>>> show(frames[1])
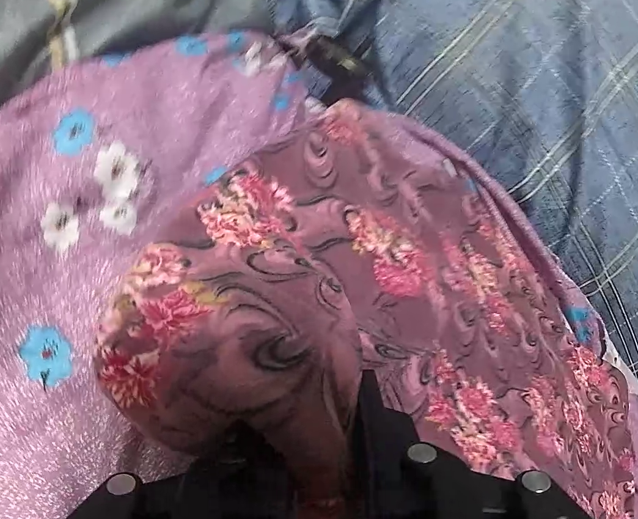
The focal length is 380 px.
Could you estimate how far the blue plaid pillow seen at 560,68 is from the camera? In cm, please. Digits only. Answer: 28.3
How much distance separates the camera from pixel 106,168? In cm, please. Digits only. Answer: 14.4
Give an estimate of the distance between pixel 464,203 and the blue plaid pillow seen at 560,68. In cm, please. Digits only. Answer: 20.2
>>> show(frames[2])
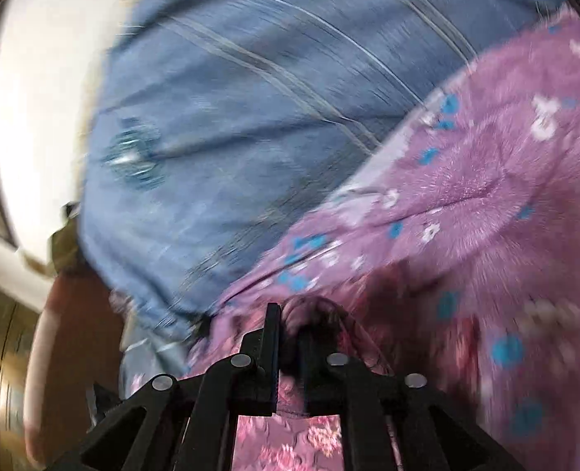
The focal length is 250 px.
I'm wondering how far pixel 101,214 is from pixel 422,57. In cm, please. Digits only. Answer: 63.3
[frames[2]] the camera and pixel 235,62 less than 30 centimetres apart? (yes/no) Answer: yes
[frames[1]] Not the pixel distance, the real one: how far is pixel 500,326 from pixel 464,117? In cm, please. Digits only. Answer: 21.4
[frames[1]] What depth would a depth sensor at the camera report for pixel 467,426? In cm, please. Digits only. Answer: 15.2
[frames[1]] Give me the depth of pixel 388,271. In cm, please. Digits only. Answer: 18.0
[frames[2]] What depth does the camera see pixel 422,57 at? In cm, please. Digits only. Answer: 17.3
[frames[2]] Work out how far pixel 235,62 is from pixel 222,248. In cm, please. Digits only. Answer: 28.2
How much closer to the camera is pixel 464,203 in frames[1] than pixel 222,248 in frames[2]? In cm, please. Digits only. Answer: 14.0
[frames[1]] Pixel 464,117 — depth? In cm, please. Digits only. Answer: 32.9
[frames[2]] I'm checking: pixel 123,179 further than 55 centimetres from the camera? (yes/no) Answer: no
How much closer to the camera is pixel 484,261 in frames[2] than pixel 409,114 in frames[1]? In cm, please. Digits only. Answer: 20.1
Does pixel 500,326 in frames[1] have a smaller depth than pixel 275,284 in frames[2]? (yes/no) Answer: yes
